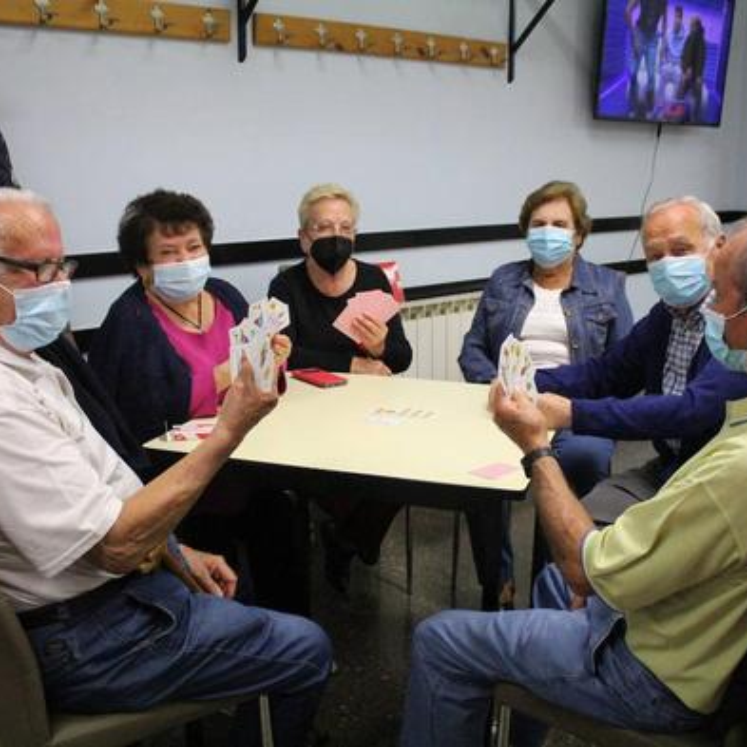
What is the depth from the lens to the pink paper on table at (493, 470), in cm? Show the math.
Edges: (470, 474), (517, 467)
Physical size across the line of sight ≈ 9.4 cm
Apparent size = sqrt((517 - 470)^2 + (474 - 467)^2) = 48 px
Focal length ≈ 850 px
Distance from the camera = focal length * physical size / apparent size = 850 * 9.4 / 48 = 166.5 cm
